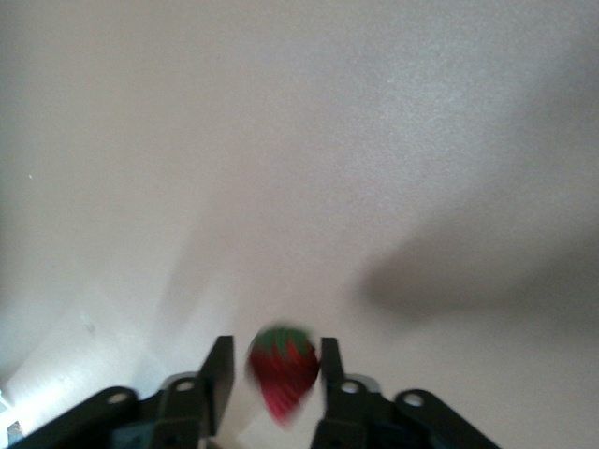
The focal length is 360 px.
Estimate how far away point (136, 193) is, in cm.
30.1
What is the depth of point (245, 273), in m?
0.25
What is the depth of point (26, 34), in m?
0.32
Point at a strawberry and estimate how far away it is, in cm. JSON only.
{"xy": [284, 364], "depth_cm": 14.4}
